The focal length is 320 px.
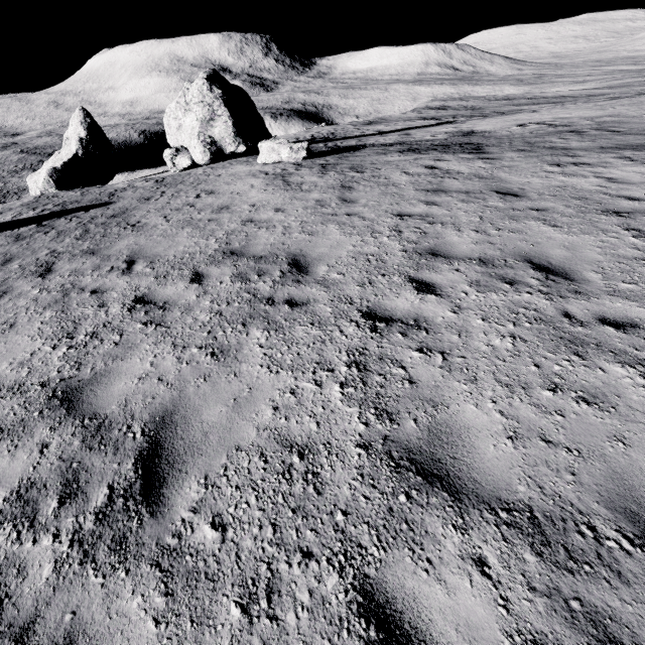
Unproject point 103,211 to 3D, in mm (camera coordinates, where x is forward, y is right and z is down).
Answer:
(12180, -8278, -4206)

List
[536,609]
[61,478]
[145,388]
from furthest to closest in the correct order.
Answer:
1. [145,388]
2. [61,478]
3. [536,609]

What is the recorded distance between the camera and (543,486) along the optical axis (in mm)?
2504

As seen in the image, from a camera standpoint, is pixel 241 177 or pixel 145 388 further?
pixel 241 177

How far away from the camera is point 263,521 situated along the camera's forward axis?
254 cm

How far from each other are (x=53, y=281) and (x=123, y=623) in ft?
23.4

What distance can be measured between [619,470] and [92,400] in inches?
205

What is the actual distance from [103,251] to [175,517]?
25.8ft

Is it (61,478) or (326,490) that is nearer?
(326,490)

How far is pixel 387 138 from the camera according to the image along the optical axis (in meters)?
22.2

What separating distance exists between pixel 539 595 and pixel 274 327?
366 cm

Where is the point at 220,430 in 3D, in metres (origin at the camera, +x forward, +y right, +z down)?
(3.27, -1.04, 1.10)

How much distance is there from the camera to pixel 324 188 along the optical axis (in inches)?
423

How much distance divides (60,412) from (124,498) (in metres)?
1.63

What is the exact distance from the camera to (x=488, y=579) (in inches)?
82.4

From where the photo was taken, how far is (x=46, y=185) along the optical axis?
24781mm

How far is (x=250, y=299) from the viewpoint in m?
5.28

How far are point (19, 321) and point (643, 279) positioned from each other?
9.78 metres

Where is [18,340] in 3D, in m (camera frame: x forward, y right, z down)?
(5.09, -4.80, 0.28)

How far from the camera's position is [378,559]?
225 centimetres

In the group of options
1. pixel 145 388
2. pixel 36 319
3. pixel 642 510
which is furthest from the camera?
pixel 36 319

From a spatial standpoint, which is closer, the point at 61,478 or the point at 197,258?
the point at 61,478

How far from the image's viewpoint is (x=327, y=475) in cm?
277
